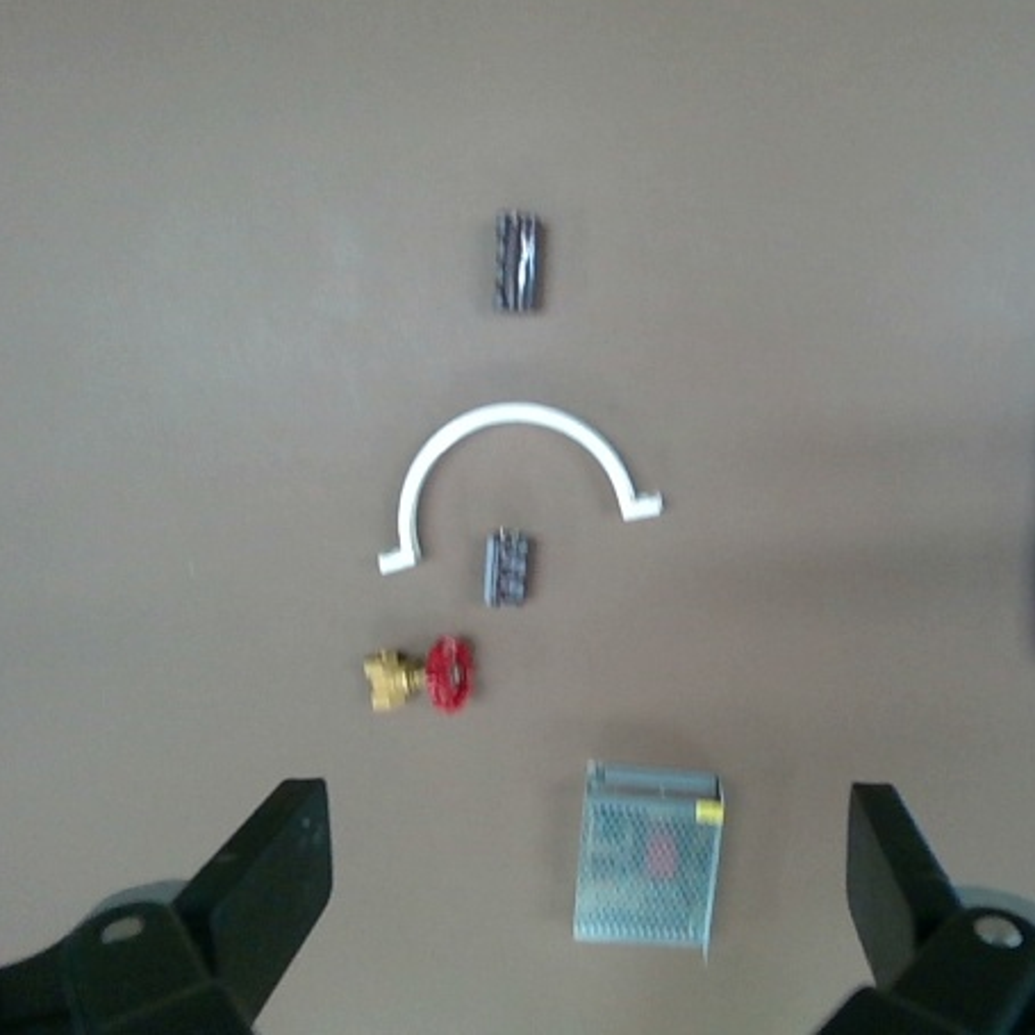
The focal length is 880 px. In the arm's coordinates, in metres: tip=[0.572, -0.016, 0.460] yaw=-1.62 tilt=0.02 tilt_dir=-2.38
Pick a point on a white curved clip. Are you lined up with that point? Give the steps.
White curved clip: at (640, 506)
Going straight down, the gripper lands at: (619, 518)
Error right in the image ≈ 0.014 m
Error up in the image ≈ 0.011 m
Image right, in the arm's axes = (cos(yaw), sin(yaw)) = (cos(-1.62), sin(-1.62)) = (-0.049, -0.999)
Image up, in the arm's axes = (-sin(yaw), cos(yaw)) = (0.999, -0.049)
Move = error right × image right + error up × image up = 0.014 × (-0.049, -0.999) + 0.011 × (0.999, -0.049) = (0.010, -0.015) m
Goal = tip + move = (0.572, -0.016) + (0.010, -0.015) = (0.582, -0.031) m
Distance to move = √(0.010² + (-0.015)²) = 0.018 m
Lined up (within 0.02 m)? 0.018 < 0.02, so yes
